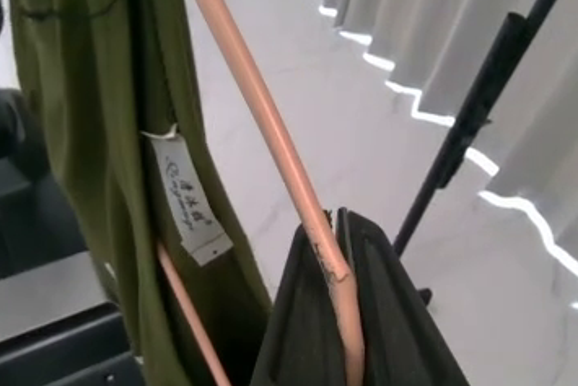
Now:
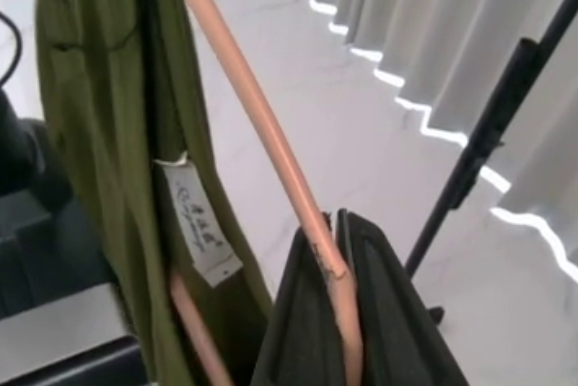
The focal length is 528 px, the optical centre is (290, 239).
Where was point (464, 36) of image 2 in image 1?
[454, 19]
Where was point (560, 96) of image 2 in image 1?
[549, 79]
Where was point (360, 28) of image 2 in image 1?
[349, 11]
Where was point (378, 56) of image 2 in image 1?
[368, 39]
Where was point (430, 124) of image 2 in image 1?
[420, 108]
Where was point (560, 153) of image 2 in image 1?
[549, 136]
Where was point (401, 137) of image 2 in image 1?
[391, 121]
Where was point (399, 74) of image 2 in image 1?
[389, 57]
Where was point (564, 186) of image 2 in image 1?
[552, 169]
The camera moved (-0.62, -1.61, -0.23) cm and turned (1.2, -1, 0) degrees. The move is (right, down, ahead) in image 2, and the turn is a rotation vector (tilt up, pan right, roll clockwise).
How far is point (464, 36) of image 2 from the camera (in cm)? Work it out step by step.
In image 1: (454, 19)
Lens distortion: small
Without the rotation = (454, 19) rotated by (-1.2, 1, 0) degrees = (463, 31)
Parallax in y = 31 - 36 = -5 px, too small to triangulate
Estimated depth ≈ 156.0 cm
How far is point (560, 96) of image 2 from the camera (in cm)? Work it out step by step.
In image 1: (549, 79)
Lens distortion: small
Without the rotation = (549, 79) rotated by (-1.2, 1, 0) degrees = (559, 90)
Parallax in y = 90 - 96 = -6 px, too small to triangulate
Estimated depth ≈ 133.0 cm
